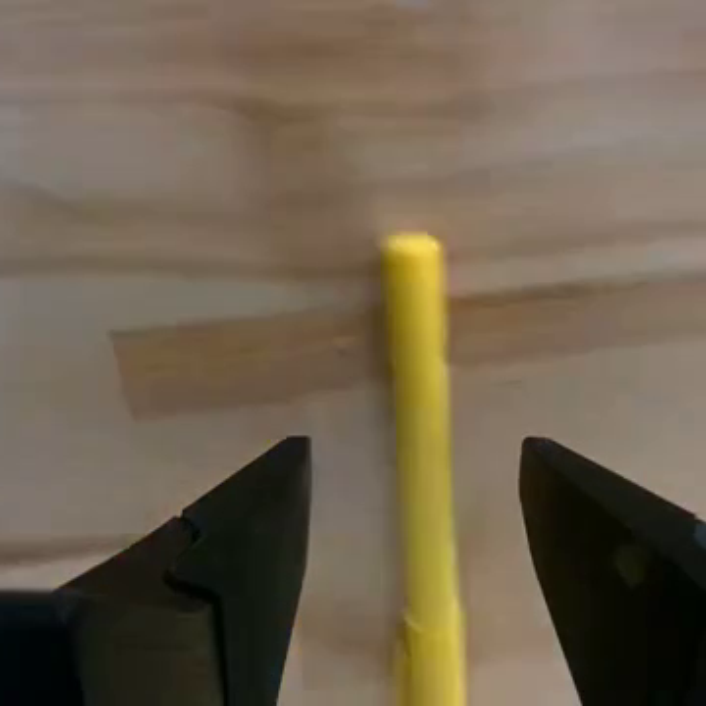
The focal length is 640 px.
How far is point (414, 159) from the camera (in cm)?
11.0
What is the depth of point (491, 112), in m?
0.11
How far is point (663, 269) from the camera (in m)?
0.13
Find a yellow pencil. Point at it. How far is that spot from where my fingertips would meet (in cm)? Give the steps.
Where the fingertips would meet: pixel (427, 469), depth ≈ 11.0 cm
Yellow pencil: pixel (432, 650), depth ≈ 14.8 cm
Ahead = object depth - fingertip depth = 14.8 - 11.0 = 3.8 cm
Right of the fingertips ≈ 0.5 cm
Down from the fingertips ≈ 4.9 cm
Distance = √(ahead² + right² + down²) = √(3.8² + 0.5² + 4.9²) = 6.2 cm
